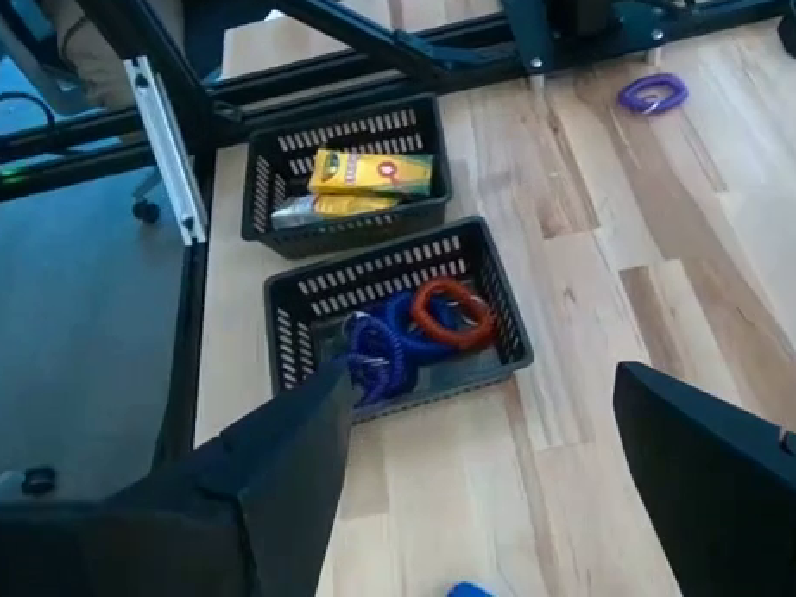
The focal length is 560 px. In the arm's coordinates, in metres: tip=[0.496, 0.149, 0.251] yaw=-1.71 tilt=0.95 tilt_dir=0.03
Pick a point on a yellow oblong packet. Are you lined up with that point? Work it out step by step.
Yellow oblong packet: pixel (351, 173)
Where the gripper would land if lowered straight down: (560, 554)
Gap right in the picture ≈ -0.132 m
Gap up in the picture ≈ 0.273 m
Picture right, in the arm's axes = (cos(yaw), sin(yaw)) = (cos(-1.71), sin(-1.71)) = (-0.139, -0.990)
Picture up, in the arm's axes = (-sin(yaw), cos(yaw)) = (0.990, -0.139)
Move = gap right · picture right + gap up · picture up = -0.132 · (-0.139, -0.990) + 0.273 · (0.990, -0.139) = (0.289, 0.093) m
New position = tip + move = (0.496, 0.149) + (0.289, 0.093) = (0.785, 0.242) m
Length of the move = √(0.289² + 0.093²) = 0.304 m
Lined up (within 0.02 m)? 0.304 ≥ 0.02, so no
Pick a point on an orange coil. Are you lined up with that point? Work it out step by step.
Orange coil: pixel (473, 339)
Where the gripper would land if lowered straight down: (560, 554)
Gap right in the picture ≈ -0.043 m
Gap up in the picture ≈ 0.132 m
Picture right, in the arm's axes = (cos(yaw), sin(yaw)) = (cos(-1.71), sin(-1.71)) = (-0.139, -0.990)
Picture up, in the arm's axes = (-sin(yaw), cos(yaw)) = (0.990, -0.139)
Move = gap right · picture right + gap up · picture up = -0.043 · (-0.139, -0.990) + 0.132 · (0.990, -0.139) = (0.137, 0.024) m
New position = tip + move = (0.496, 0.149) + (0.137, 0.024) = (0.633, 0.173) m
Length of the move = √(0.137² + 0.024²) = 0.139 m
Lined up (within 0.02 m)? 0.139 ≥ 0.02, so no
